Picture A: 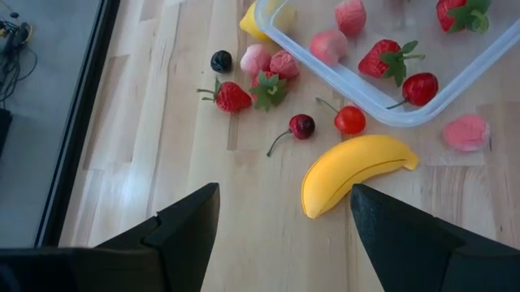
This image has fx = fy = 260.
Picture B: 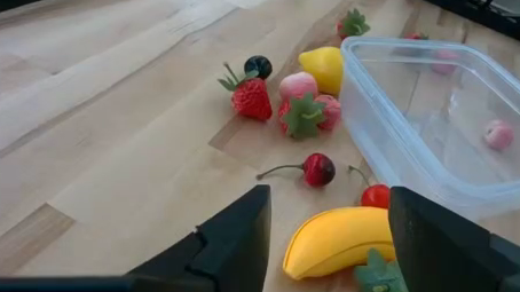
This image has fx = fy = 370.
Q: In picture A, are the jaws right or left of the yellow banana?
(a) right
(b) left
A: b
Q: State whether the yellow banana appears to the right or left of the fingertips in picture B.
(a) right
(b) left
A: a
